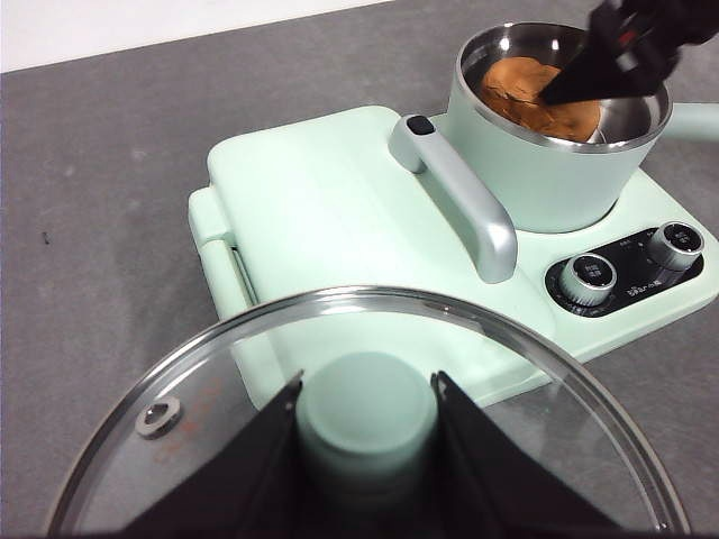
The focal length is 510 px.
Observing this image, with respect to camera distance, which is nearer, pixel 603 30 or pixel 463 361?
pixel 463 361

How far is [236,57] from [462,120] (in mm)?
377

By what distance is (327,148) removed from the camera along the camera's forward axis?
40.3cm

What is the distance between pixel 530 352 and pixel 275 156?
277mm

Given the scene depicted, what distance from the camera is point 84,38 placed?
60.3 centimetres

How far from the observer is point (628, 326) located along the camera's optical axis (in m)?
0.351

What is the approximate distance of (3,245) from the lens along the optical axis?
17.24 inches

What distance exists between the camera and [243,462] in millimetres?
83

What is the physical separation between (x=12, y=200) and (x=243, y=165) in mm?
247

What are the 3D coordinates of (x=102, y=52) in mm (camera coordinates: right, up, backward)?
(-322, 265, -623)

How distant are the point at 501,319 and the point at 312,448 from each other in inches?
4.08

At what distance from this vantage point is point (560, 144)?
1.091ft

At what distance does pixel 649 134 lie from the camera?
1.119 feet

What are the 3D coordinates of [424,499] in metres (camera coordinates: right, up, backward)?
(0.012, -0.048, -0.106)

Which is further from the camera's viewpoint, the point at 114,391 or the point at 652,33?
the point at 114,391

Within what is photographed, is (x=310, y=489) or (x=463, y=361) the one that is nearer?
(x=310, y=489)

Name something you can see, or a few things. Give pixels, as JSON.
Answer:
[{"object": "glass lid", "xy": [371, 416]}]

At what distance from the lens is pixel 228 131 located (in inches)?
21.46
